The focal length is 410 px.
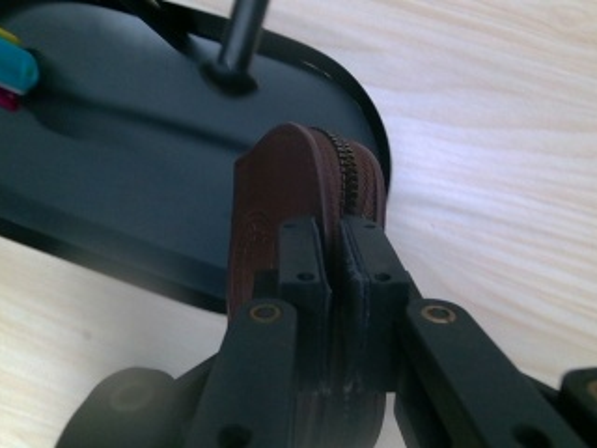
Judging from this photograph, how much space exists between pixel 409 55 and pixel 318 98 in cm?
5.9

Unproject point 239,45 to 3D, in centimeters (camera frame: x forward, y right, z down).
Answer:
(23.7, -3.5, -10.5)

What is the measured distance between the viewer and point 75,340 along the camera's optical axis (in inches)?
10.11

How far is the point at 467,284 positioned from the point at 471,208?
4.5 cm

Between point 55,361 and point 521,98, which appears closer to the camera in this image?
point 521,98

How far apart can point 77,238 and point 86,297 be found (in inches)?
1.52

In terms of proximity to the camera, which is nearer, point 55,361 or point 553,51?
point 553,51

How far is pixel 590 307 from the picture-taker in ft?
0.78

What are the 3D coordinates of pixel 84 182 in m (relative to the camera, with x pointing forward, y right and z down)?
(0.252, -0.135, -0.026)

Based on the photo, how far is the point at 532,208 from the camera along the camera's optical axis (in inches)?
9.31

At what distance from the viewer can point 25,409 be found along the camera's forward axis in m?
0.26

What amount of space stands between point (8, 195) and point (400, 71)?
25.7cm

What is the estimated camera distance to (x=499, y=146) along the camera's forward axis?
0.775ft

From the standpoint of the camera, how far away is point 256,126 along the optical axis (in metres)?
0.24

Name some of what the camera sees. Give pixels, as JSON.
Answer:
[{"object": "brown zippered pouch", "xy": [306, 183]}]

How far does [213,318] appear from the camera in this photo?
0.25 m

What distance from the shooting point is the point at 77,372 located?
0.844ft
